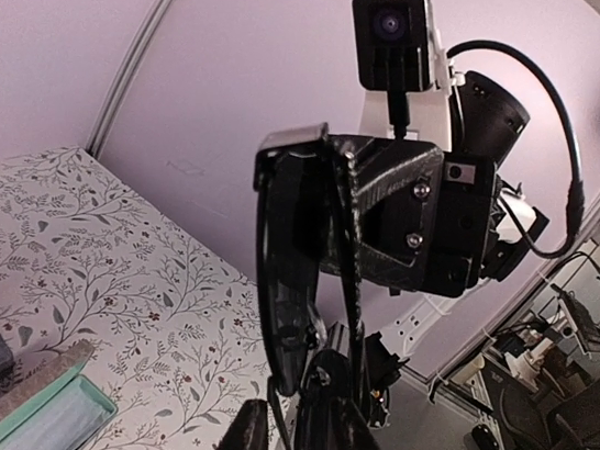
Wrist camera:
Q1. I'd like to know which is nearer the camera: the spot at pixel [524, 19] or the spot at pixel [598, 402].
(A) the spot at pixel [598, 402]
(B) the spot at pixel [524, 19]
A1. (B) the spot at pixel [524, 19]

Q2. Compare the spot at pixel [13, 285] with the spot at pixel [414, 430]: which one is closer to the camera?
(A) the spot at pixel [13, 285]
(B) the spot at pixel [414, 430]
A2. (A) the spot at pixel [13, 285]

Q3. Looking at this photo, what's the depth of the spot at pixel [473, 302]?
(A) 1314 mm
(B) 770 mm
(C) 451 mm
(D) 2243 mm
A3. (B) 770 mm

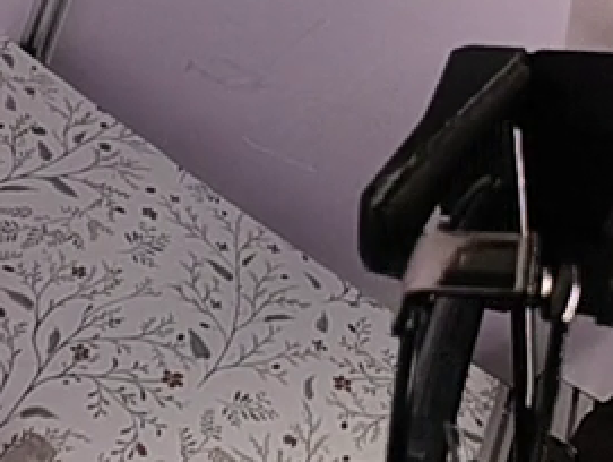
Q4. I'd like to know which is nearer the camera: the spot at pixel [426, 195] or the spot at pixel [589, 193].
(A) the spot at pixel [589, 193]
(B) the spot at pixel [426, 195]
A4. (B) the spot at pixel [426, 195]

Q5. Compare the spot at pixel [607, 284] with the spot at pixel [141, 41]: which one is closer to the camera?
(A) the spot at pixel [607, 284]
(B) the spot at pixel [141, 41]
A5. (A) the spot at pixel [607, 284]

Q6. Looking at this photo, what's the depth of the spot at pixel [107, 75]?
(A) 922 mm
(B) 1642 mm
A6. (A) 922 mm

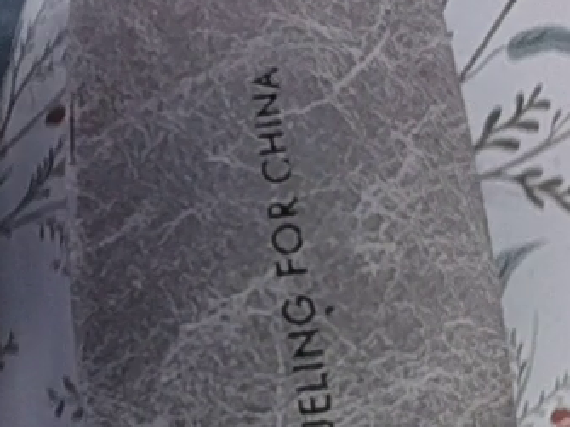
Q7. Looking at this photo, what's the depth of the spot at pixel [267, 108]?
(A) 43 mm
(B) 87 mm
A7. (B) 87 mm

